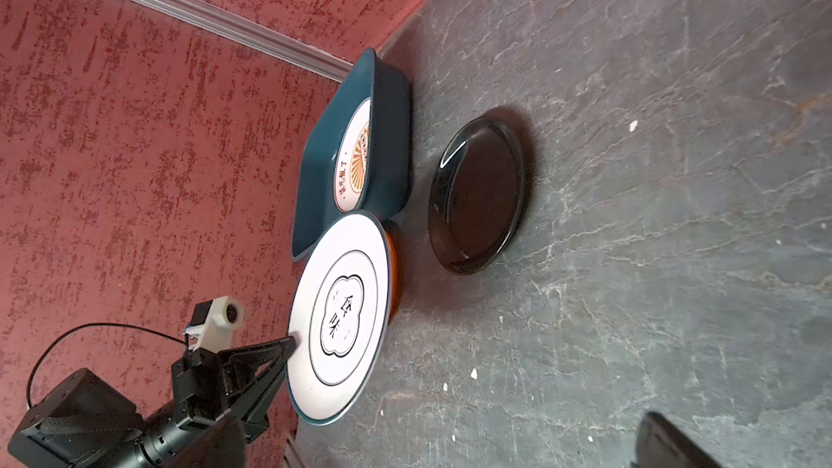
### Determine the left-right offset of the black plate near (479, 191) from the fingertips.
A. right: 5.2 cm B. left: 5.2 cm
A. right: 5.2 cm

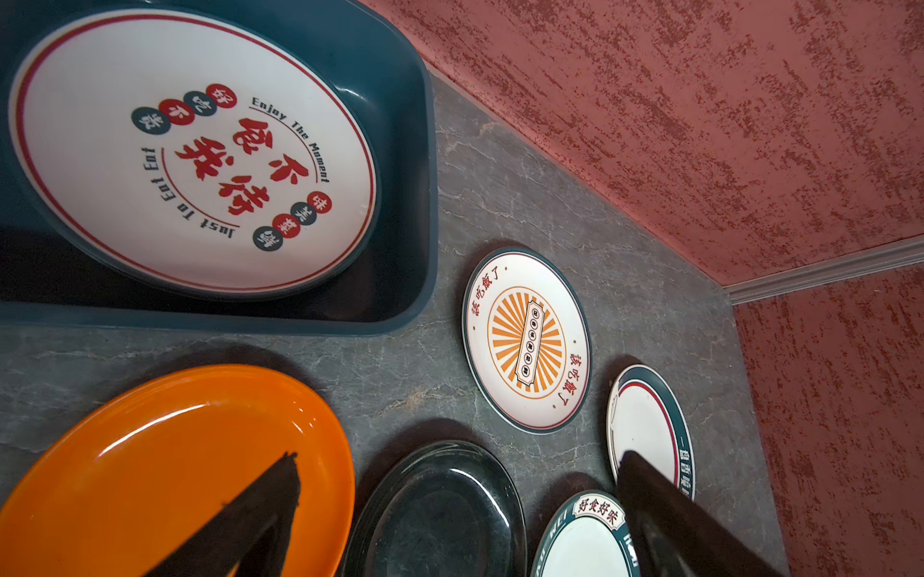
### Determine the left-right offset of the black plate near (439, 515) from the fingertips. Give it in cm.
Left: 1.3 cm.

